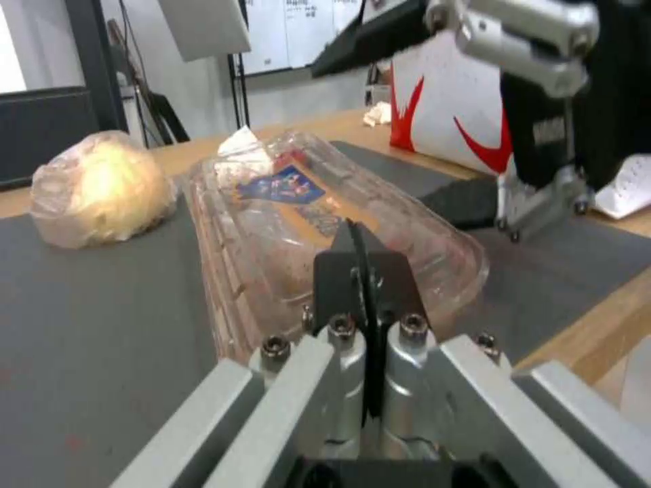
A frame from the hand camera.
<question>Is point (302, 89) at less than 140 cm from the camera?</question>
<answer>No.</answer>
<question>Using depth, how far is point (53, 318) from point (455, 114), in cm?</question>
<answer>It comes to 32.9 cm.</answer>
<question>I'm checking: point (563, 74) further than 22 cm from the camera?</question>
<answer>No.</answer>
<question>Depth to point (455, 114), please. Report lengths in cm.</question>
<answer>30.8 cm from the camera.</answer>
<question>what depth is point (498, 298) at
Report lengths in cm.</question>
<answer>Looks like 16.6 cm.</answer>
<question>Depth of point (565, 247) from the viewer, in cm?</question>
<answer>Depth: 19.3 cm.</answer>
